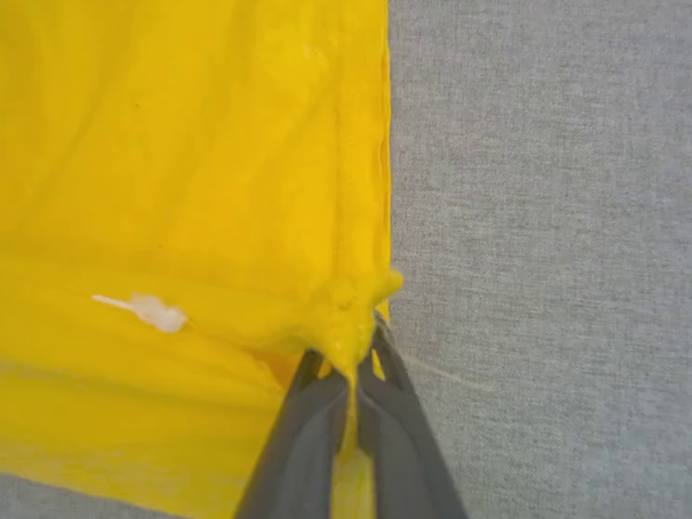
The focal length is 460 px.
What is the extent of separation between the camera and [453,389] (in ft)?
0.483

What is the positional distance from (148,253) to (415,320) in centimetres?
9.8

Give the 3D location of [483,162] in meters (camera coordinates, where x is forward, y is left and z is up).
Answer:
(0.163, -0.048, 0.034)

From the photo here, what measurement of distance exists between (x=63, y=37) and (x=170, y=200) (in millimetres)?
93

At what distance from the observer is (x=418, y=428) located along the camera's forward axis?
0.071 m

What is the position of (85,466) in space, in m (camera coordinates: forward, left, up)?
(0.145, 0.086, -0.069)

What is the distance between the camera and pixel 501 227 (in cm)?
15.7

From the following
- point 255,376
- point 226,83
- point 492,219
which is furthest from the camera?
point 226,83

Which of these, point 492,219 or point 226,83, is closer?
point 492,219

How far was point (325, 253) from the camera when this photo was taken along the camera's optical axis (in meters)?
0.158

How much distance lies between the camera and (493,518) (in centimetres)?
13.8

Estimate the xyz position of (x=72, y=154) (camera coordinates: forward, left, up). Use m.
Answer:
(0.176, 0.107, 0.041)

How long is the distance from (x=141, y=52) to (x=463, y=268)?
0.155 meters

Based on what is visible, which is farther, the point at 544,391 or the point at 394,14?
the point at 394,14

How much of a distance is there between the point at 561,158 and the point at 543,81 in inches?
1.25

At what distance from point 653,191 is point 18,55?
25.3cm

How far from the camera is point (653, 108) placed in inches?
6.42

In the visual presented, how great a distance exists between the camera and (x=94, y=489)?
0.491 feet

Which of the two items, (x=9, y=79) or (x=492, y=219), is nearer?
(x=492, y=219)

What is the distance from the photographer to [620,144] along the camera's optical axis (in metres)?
0.160

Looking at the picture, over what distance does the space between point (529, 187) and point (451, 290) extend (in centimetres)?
4.5

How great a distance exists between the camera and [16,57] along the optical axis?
189mm

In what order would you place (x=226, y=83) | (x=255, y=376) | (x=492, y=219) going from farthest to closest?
(x=226, y=83)
(x=492, y=219)
(x=255, y=376)
